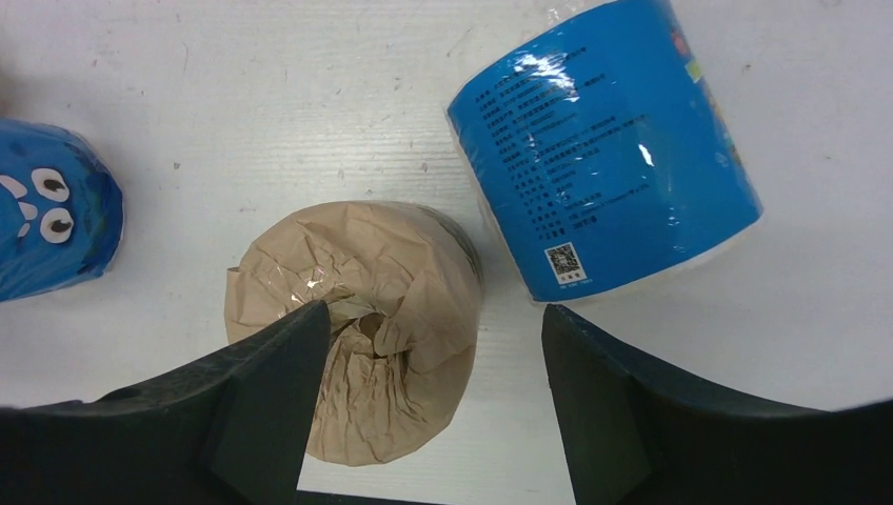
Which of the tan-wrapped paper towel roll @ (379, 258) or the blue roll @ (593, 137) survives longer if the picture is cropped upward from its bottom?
the blue roll
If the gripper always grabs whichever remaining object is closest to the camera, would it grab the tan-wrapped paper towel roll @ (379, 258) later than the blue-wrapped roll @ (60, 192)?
no
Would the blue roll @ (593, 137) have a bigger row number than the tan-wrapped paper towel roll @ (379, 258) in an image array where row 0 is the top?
no
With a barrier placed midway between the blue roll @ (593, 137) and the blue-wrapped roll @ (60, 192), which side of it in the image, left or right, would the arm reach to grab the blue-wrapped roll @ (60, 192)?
left
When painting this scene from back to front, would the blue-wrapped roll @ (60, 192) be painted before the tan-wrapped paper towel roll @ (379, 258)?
yes
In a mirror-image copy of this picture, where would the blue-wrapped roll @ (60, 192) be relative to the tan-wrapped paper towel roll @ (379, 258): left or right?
right
